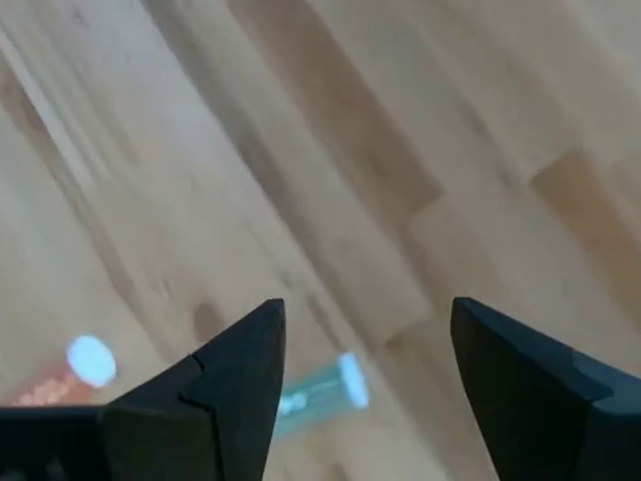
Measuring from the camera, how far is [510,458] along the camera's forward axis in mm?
77

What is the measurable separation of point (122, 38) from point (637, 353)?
355 mm

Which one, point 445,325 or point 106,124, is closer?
point 445,325

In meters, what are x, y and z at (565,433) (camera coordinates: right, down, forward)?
(0.036, 0.028, 0.062)

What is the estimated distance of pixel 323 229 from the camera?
248mm

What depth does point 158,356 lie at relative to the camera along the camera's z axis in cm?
24.0

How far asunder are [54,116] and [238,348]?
254 mm

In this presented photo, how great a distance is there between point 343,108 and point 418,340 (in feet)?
0.463

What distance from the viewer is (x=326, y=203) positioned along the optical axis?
0.250 m

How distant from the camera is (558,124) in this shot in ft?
0.830

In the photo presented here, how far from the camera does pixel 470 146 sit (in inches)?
9.95

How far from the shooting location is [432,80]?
0.852 ft

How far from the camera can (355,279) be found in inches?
9.57

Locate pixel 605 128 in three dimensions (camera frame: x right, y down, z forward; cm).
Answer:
(17.1, -6.7, 25.2)

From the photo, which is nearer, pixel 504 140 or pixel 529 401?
pixel 529 401

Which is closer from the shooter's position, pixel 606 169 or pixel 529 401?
pixel 529 401

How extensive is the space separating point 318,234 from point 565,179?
148 mm
